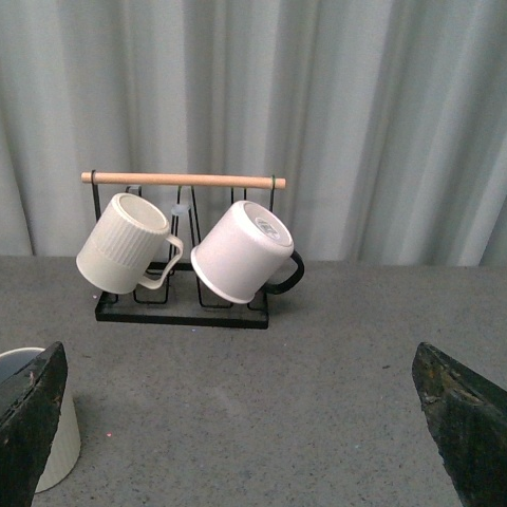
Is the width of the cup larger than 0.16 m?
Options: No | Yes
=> No
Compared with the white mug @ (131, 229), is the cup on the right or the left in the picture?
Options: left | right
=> right
